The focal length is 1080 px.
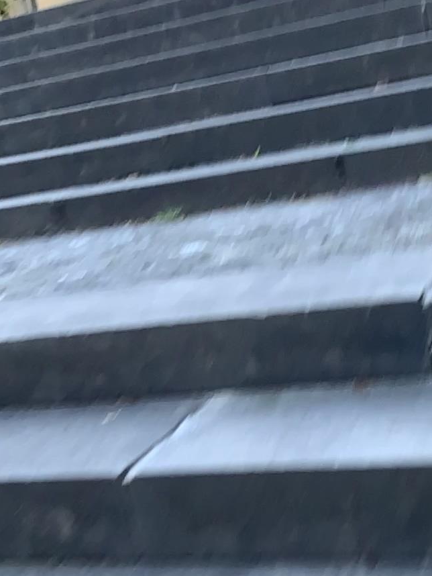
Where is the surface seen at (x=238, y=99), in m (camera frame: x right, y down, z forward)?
(0.09, -0.75, 4.25)

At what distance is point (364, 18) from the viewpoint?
448 cm

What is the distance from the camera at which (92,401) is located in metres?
2.12

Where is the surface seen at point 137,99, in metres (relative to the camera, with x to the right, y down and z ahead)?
(-0.34, -0.81, 4.63)

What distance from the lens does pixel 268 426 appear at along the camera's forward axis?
184 centimetres

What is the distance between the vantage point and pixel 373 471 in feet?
5.18

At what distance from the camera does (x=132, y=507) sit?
171 cm

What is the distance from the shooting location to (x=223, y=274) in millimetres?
2488

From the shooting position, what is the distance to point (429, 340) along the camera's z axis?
178cm

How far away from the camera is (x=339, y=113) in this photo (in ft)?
12.3

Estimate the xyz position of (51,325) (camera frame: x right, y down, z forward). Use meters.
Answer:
(-0.34, 0.07, 2.29)

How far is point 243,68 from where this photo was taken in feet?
14.6
